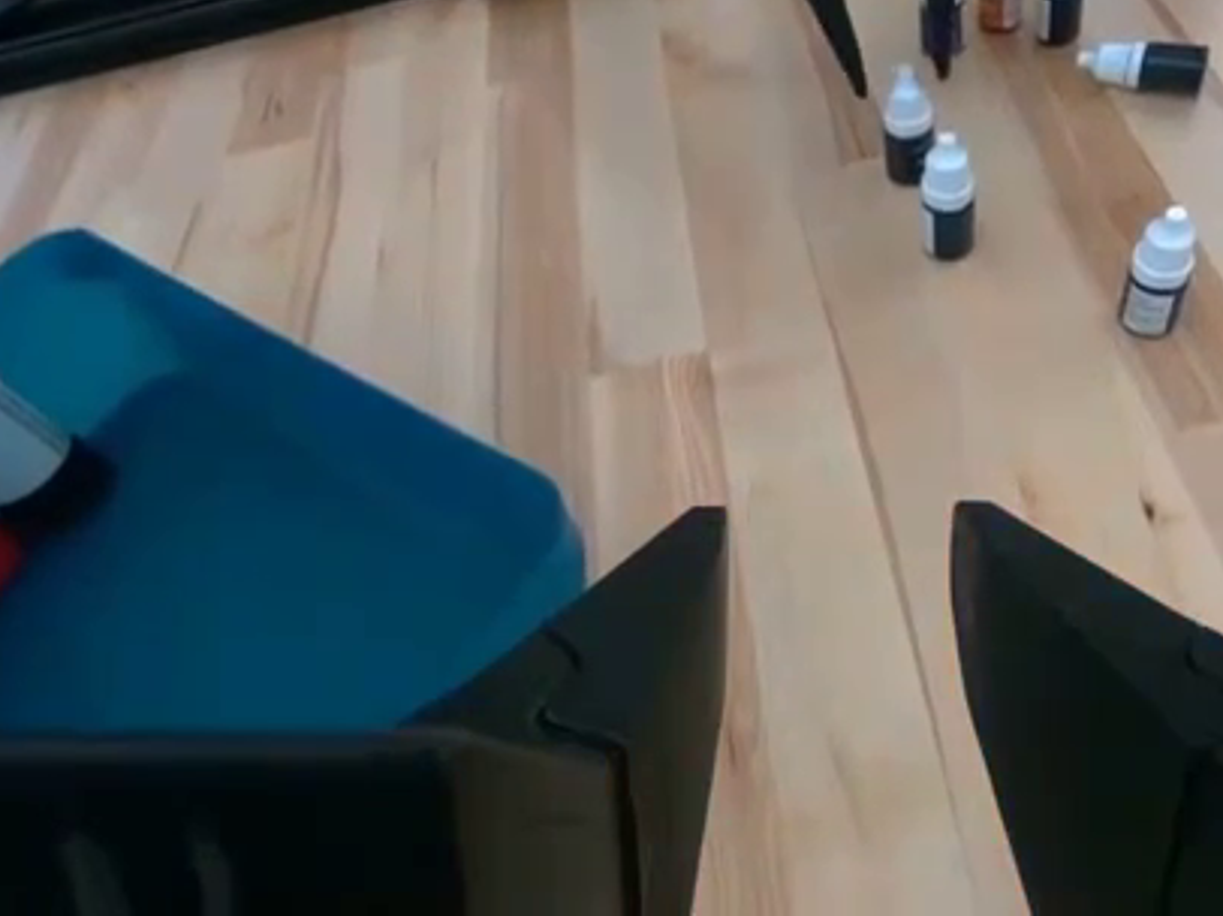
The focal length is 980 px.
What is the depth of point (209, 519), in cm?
33.8
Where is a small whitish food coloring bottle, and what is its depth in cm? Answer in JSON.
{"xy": [1161, 257], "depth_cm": 29.5}
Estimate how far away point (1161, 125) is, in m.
0.380
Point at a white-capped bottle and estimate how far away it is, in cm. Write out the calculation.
Location: (947, 191)
Edges: (947, 134), (947, 260)
Size in the image = 260 - 134 = 126 px
True size ≈ 4.6 cm
Depth = focal length * true size / size in the image = 980 * 4.6 / 126 = 35.8 cm
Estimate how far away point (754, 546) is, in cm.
29.9
